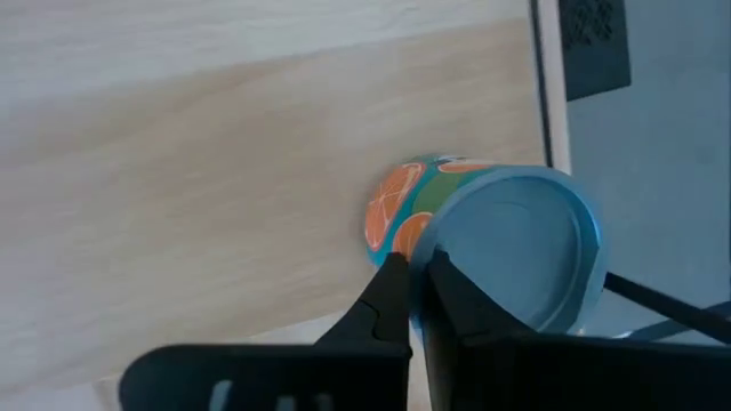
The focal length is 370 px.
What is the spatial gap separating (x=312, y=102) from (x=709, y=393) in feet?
0.464

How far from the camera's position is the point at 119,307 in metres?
0.149

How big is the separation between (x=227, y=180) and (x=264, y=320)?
0.204ft

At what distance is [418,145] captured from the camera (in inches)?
6.39

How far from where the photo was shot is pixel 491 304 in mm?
73

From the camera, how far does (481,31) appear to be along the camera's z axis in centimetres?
15.9

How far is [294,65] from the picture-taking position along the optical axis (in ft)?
0.482

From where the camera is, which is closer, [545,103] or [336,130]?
[336,130]

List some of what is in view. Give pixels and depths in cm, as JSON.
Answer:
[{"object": "orange-and-teal can", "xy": [501, 251], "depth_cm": 12.0}]

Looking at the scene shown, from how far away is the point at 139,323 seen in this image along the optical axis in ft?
0.499

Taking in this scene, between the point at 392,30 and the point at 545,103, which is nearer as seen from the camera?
the point at 392,30

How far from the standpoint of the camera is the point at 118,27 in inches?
5.22

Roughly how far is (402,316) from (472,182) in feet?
0.174

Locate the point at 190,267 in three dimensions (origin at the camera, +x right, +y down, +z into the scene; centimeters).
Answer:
(-7.4, 2.4, 15.2)

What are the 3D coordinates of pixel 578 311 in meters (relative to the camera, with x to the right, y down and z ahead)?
(0.068, 0.034, 0.122)

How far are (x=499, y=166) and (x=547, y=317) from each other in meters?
0.056

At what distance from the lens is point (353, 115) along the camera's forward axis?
0.155 m

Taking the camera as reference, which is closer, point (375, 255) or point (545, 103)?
point (375, 255)
